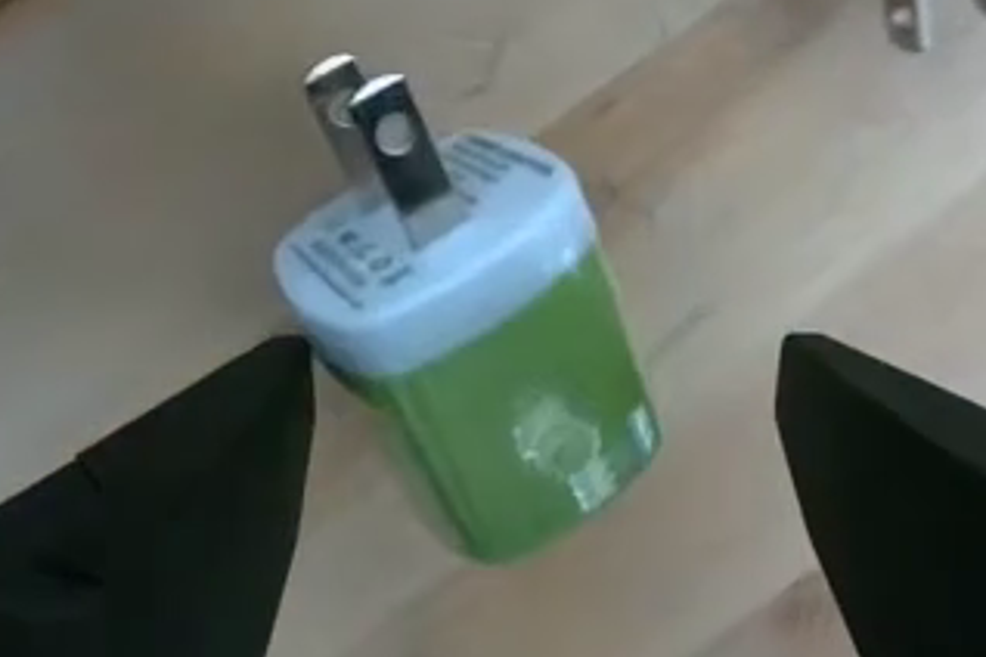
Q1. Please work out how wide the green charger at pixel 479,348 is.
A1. around 2.7cm

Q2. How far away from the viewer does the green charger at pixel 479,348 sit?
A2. around 8.6cm

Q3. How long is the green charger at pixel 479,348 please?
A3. around 5.1cm

